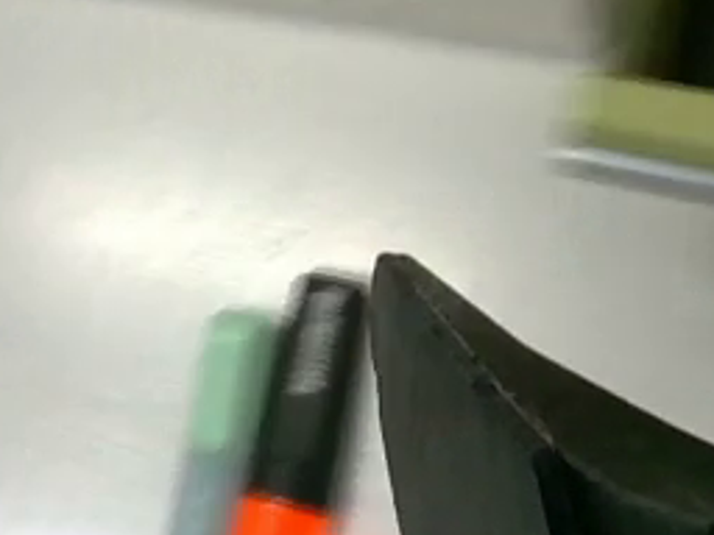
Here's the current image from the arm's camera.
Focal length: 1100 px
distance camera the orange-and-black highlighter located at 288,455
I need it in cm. 33.8
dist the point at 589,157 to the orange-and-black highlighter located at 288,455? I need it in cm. 15.2
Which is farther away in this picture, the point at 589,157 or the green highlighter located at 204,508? green highlighter located at 204,508
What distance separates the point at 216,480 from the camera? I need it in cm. 35.3
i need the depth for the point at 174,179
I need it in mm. 384
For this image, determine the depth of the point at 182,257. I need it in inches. 14.9
